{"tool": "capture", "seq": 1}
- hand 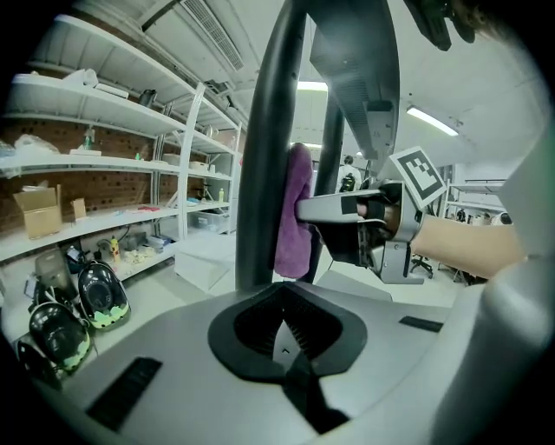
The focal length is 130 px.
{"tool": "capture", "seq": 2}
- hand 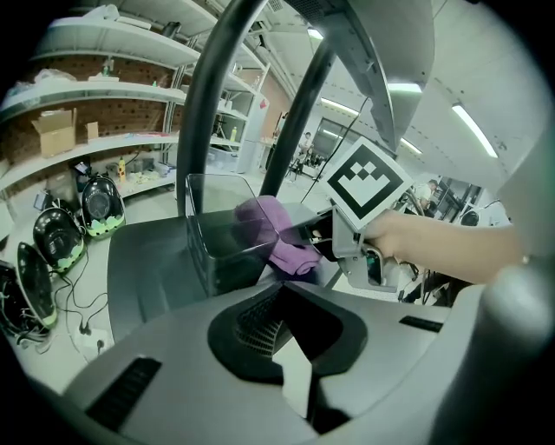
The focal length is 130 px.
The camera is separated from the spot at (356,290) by one thousand five millimetres.
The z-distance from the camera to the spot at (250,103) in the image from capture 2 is one thousand six hundred ninety millimetres.
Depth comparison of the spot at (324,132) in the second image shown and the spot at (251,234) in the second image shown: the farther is the spot at (324,132) in the second image shown.
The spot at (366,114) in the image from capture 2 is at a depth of three thousand ninety-four millimetres.
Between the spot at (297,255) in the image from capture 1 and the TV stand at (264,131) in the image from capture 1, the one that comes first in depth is the TV stand at (264,131) in the image from capture 1.
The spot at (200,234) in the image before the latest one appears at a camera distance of one thousand three hundred ninety-eight millimetres.
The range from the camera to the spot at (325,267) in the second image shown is two hundred thirty-eight millimetres.
